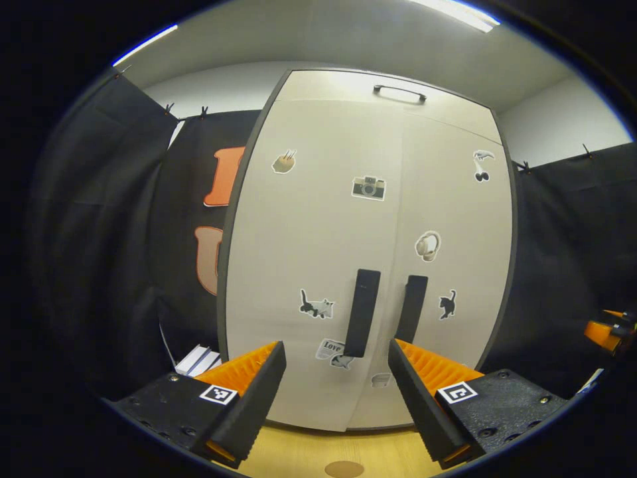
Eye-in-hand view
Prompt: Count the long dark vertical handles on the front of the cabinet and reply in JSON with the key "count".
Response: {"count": 2}

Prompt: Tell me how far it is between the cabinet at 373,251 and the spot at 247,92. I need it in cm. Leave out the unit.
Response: 132.1

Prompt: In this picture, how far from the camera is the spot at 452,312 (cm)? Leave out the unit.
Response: 27.5

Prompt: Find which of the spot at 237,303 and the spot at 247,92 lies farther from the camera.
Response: spot at 247,92

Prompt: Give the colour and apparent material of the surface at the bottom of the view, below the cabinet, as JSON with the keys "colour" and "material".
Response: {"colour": "light yellow-brown", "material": "wood"}

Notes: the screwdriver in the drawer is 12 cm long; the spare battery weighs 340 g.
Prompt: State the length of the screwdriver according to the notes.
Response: 12 cm

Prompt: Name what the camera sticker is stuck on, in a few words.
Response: the pale cabinet door

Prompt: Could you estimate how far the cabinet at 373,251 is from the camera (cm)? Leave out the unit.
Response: 29.6

